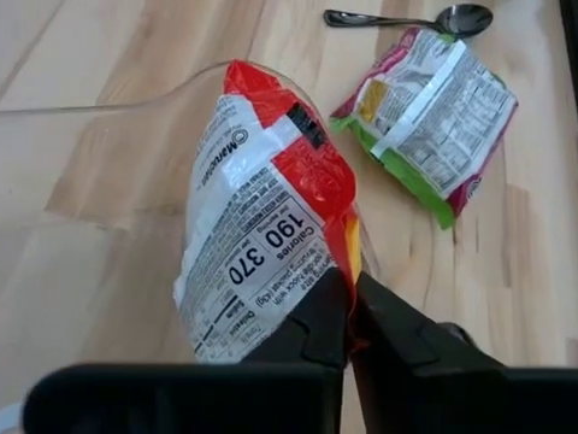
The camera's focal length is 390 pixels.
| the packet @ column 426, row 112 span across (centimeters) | 11.0 |
